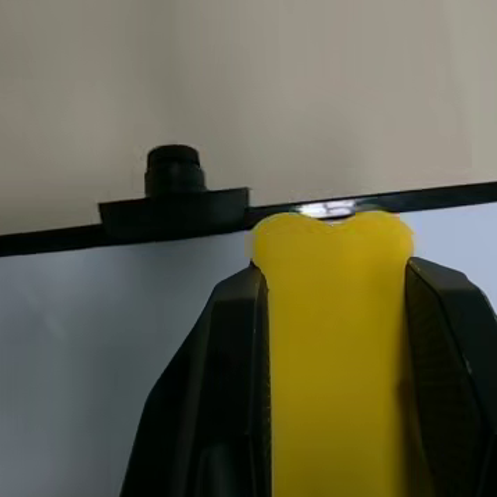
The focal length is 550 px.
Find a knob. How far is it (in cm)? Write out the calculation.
Position in the image: (174, 165)
Edges: (146, 172), (200, 166)
Span in pixels = sqrt((200 - 146)^2 + (172 - 166)^2) = 54 px
True span ≈ 1.1 cm
Distance = focal length * true span / span in pixels = 550 * 1.1 / 54 = 11.2 cm
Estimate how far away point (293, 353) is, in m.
0.09
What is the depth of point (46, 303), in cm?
10.5
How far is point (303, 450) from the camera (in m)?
0.08
